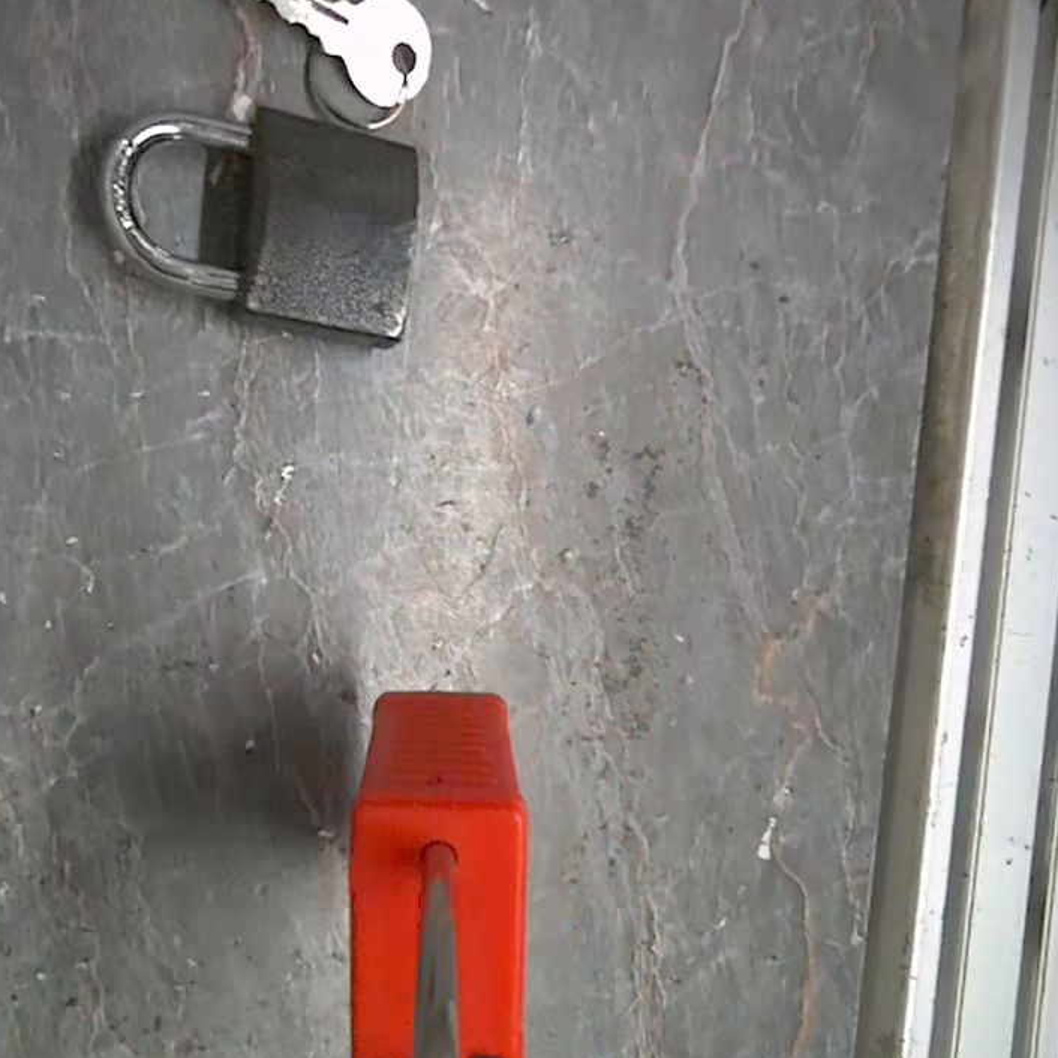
**Should the operator aim the camera further right or left to push the small black padlock at (333, 180) out of the frame sooner?**
Right.

**Would the small black padlock at (333, 180) appear on the left or right if this photo were shown unmirrored?**
Left.

